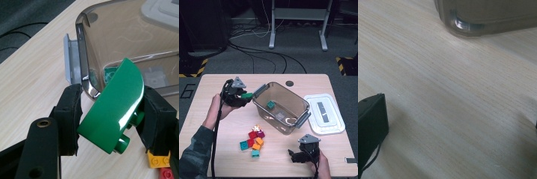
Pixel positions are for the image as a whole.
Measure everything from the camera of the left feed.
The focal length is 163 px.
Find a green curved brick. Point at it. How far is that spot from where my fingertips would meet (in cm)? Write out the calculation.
Where the fingertips would meet: pixel (107, 100), depth ≈ 11.4 cm
Green curved brick: pixel (115, 107), depth ≈ 8.8 cm
Ahead = object depth - fingertip depth = 8.8 - 11.4 = -2.6 cm
Right of the fingertips ≈ 0.2 cm
Down from the fingertips ≈ 0.2 cm
Distance = √(ahead² + right² + down²) = √((-2.6)² + 0.2² + 0.2²) = 2.6 cm
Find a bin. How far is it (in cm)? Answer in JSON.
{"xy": [174, 87], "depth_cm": 16.3}
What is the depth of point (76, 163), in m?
0.266
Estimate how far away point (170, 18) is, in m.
0.284
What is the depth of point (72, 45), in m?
0.242
